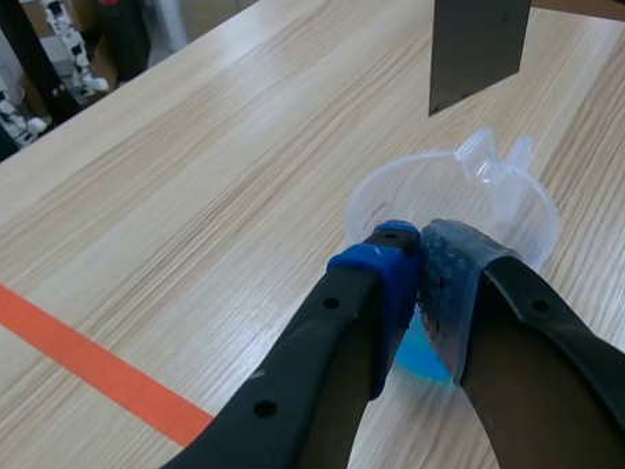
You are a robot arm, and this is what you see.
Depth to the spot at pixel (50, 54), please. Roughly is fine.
About 1918 millimeters.

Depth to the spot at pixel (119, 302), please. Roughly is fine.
About 345 millimeters.

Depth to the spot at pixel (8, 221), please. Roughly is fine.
About 420 millimeters.

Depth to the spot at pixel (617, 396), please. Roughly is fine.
About 58 millimeters.

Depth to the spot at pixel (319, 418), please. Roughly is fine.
About 64 millimeters.

